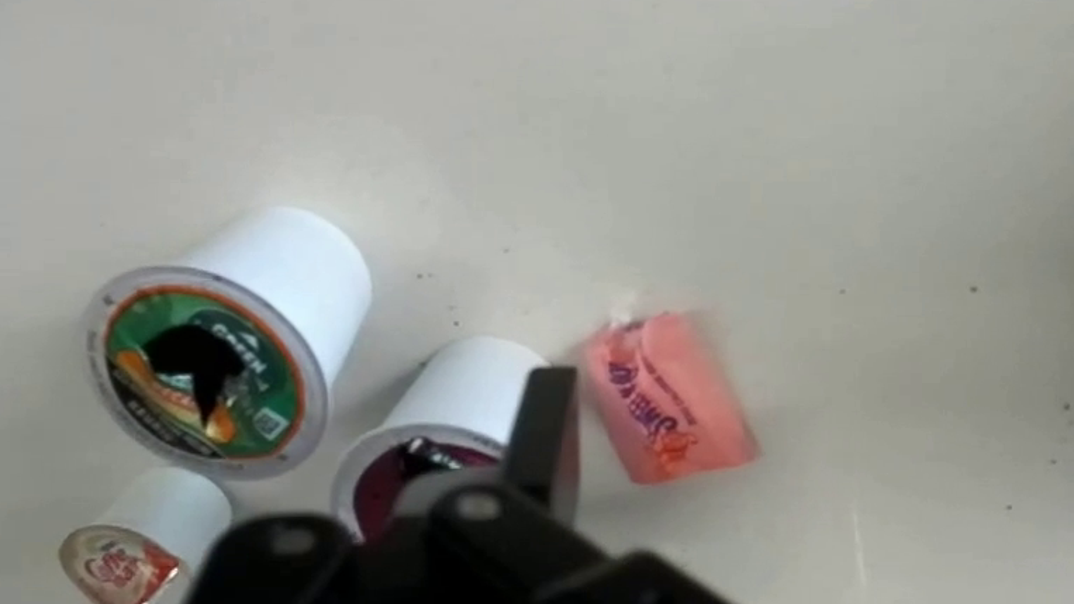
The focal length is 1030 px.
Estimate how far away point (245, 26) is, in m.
0.21
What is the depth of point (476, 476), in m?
0.21
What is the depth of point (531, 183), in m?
0.23
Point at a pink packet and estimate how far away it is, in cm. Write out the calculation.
Position in the image: (670, 397)
Endpoints: (604, 427), (725, 373)
Size in pixels = √((725 − 604)² + (427 − 373)²) = 133 px
Real size ≈ 3.2 cm
Depth = focal length × real size ÷ size in pixels = 1030 × 3.2 ÷ 133 = 24.8 cm
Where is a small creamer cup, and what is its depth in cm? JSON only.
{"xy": [138, 546], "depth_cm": 25.1}
